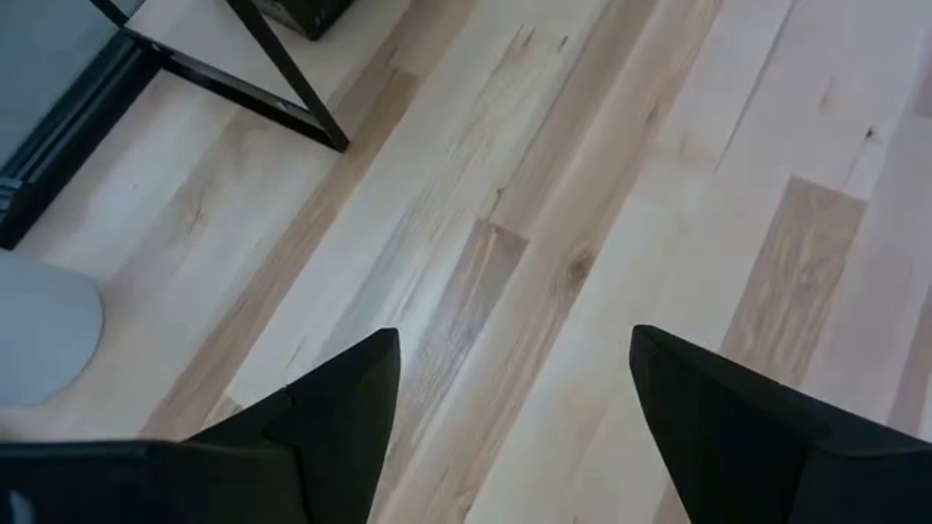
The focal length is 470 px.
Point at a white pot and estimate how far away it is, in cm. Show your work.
Location: (50, 299)
Edge pixels: (51, 267), (51, 395)
Span in the image = 395 − 267 = 128 px
Physical span ≈ 8.8 cm
Depth = focal length × physical span / span in the image = 470 × 8.8 / 128 = 32.3 cm
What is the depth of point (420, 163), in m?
0.35
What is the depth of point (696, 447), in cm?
7.9
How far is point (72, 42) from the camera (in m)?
0.40
